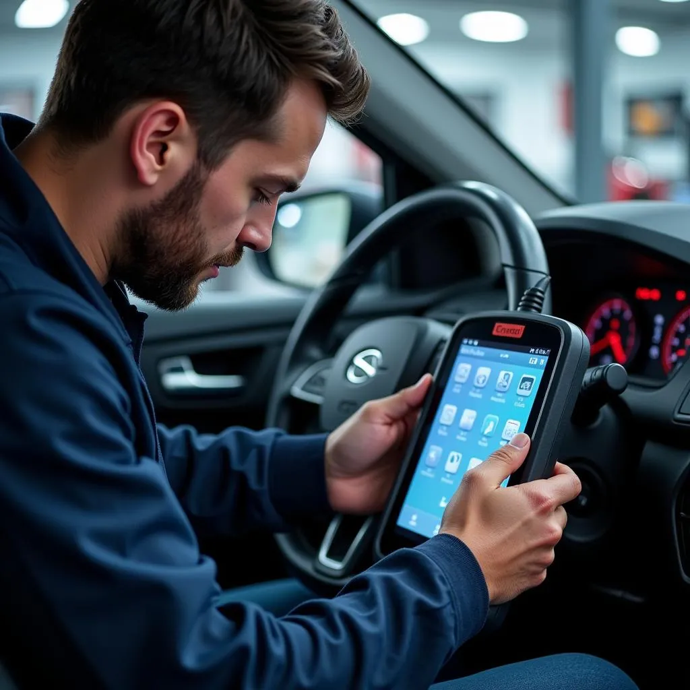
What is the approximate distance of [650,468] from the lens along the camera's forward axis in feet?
3.28

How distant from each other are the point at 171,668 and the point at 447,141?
3.63 ft

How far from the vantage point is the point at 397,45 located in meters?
1.50

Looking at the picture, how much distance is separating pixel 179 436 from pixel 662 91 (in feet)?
32.1

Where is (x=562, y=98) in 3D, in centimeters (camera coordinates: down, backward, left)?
(-274, -1041, -241)

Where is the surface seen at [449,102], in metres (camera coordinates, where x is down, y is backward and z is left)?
(-0.40, -1.55, -0.17)

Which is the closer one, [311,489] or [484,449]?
[484,449]

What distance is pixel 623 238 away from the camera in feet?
3.83

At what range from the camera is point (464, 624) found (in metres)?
0.73

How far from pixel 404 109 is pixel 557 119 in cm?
967

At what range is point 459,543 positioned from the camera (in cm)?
76

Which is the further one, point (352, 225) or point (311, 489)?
point (352, 225)

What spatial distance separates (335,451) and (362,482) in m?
0.05

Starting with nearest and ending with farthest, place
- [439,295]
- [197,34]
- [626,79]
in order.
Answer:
[197,34] → [439,295] → [626,79]

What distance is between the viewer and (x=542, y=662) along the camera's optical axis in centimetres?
91

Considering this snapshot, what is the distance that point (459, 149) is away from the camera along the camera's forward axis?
1.55 meters

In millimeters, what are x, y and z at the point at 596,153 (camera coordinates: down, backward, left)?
(-570, -2797, -751)

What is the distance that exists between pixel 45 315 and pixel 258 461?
52 cm

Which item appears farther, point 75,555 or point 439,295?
point 439,295

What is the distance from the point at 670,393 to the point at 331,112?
473mm

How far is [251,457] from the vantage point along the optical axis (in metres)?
1.15

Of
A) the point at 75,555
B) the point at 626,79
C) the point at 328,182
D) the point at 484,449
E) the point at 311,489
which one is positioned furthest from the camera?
the point at 626,79

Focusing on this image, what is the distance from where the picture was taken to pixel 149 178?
76cm
